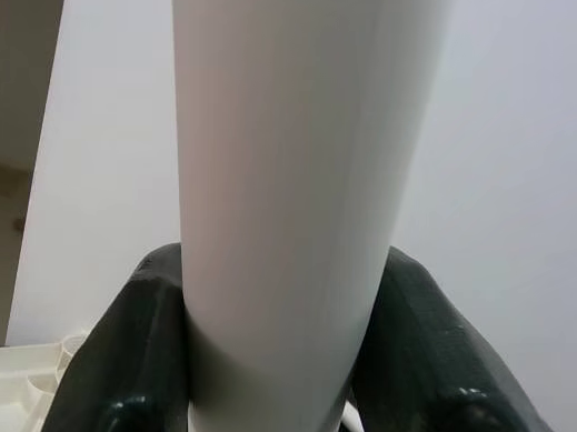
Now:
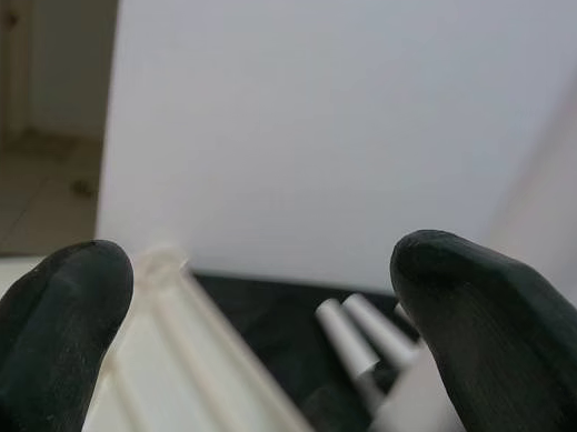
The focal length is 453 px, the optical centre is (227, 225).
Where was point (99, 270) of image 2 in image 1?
on the gripper
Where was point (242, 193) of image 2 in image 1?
hidden
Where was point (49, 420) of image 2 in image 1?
on the gripper
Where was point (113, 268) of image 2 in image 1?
on the gripper
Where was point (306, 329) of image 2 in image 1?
out of view
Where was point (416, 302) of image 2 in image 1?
on the gripper
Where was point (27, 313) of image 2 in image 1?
on the gripper
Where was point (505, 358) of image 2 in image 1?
on the gripper
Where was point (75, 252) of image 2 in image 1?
on the gripper
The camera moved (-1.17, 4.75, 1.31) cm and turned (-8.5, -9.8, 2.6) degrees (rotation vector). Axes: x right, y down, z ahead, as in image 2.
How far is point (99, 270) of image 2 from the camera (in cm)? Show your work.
In image 1: it moves with the camera, so can't triangulate
Estimated depth ≈ 8.5 cm
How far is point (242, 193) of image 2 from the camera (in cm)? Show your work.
In image 1: hidden, so can't triangulate
Estimated depth ≈ 55.8 cm
